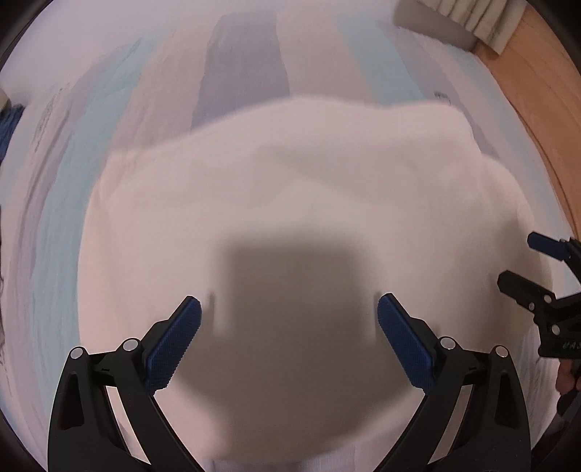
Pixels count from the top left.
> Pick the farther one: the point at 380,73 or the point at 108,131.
the point at 380,73
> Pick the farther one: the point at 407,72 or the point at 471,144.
the point at 407,72
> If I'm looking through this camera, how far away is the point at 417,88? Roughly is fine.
296 millimetres
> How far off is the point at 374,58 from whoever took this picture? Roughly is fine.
315 millimetres
